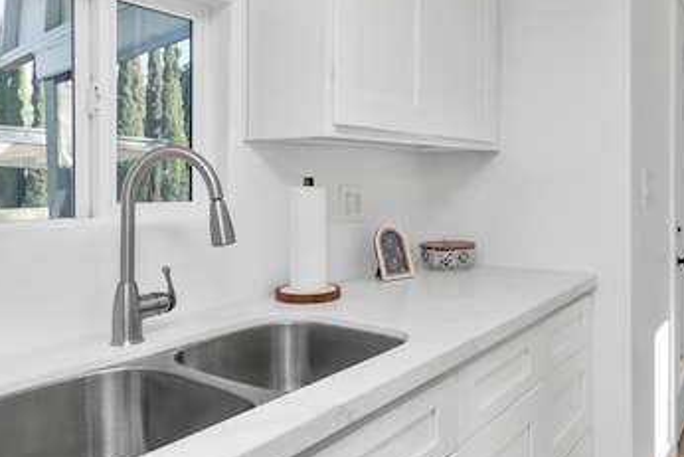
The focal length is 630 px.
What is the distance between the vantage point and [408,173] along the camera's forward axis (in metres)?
2.39

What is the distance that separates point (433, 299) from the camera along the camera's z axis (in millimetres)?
1744

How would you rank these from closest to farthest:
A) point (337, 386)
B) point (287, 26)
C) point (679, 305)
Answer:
point (337, 386) → point (287, 26) → point (679, 305)

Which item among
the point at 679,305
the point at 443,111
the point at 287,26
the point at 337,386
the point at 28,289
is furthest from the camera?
the point at 679,305

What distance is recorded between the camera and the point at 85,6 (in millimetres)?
1478

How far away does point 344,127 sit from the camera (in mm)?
1593

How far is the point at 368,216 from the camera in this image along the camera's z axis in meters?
2.20

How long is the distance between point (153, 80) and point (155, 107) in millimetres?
70

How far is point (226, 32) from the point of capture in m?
1.68

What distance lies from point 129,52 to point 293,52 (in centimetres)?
40

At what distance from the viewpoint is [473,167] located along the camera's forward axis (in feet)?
7.69

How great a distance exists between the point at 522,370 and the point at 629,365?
637mm

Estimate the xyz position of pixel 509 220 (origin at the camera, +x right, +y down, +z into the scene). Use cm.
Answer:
(61, -3, 228)

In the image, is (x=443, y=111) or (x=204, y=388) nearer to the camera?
(x=204, y=388)

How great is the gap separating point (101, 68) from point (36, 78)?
14cm

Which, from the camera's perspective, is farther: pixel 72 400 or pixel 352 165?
pixel 352 165

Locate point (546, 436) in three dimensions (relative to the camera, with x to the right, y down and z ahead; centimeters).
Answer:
(56, 56, 174)

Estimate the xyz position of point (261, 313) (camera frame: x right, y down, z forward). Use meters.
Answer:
(-0.19, 0.21, 1.61)

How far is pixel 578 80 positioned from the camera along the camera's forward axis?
6.73 ft

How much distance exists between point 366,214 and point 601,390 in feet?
3.22

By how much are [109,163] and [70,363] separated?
0.49 m

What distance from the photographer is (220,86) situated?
1.70m

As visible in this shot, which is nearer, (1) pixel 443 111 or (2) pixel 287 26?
(2) pixel 287 26
